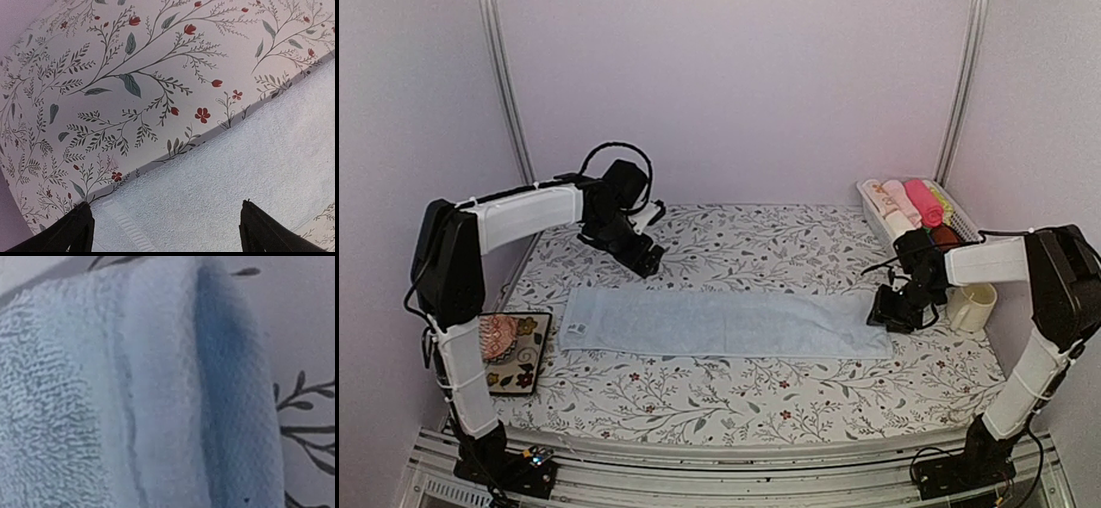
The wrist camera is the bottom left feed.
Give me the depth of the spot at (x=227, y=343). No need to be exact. Roughly 3 inches
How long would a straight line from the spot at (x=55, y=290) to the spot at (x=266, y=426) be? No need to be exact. Roughly 2 inches
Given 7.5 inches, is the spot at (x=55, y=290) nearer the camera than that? Yes
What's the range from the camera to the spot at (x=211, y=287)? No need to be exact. Roughly 3 inches
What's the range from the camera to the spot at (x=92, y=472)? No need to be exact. Roughly 3 inches
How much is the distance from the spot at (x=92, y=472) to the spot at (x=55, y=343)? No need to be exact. Roughly 1 inch
